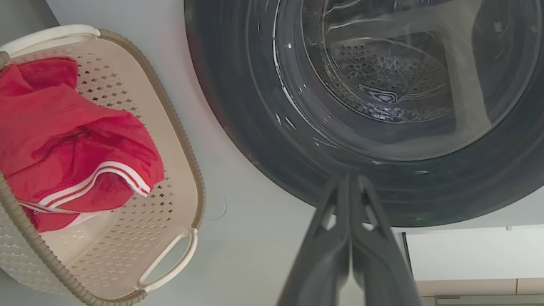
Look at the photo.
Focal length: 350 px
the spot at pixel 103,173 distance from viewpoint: 34.5cm
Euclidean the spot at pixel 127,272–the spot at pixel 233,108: 20.7cm
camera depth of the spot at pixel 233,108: 36.2cm
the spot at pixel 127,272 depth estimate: 41.2cm
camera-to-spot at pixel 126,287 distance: 39.6cm
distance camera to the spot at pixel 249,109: 36.8cm
